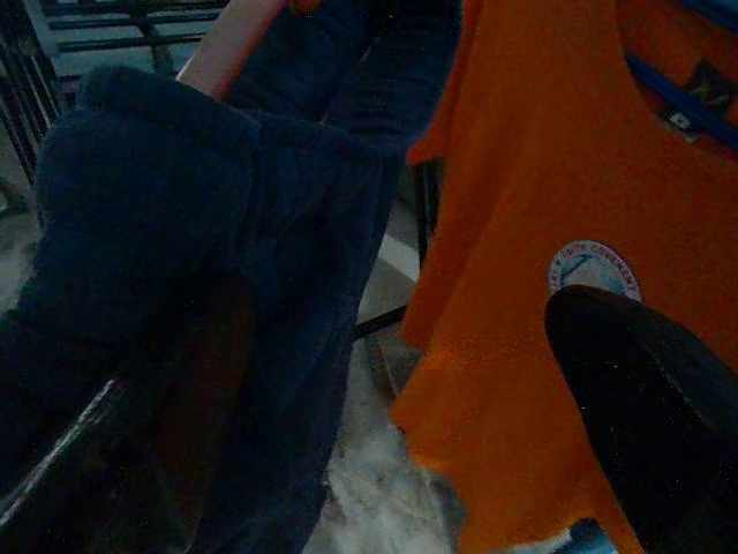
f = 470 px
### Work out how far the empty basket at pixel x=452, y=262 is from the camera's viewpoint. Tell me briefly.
This photo doesn't show any empty basket.

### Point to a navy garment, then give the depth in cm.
x=196, y=264, 8.5 cm

